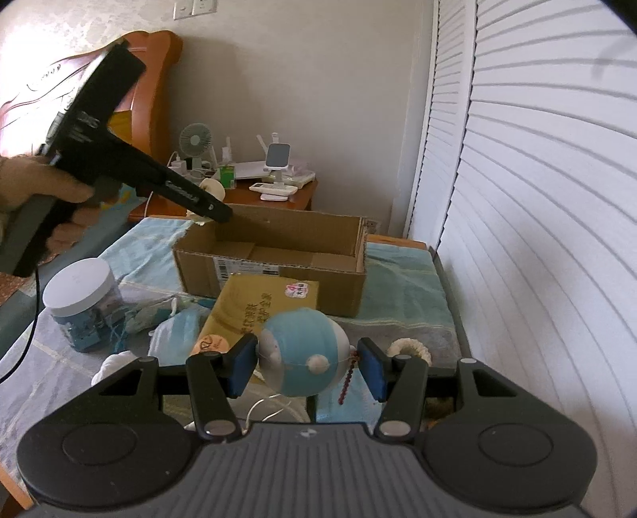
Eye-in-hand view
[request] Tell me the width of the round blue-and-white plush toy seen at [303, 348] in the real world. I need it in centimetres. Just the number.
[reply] 4
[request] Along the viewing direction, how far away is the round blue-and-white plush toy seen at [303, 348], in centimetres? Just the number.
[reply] 12
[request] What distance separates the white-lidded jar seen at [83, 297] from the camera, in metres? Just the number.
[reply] 0.24
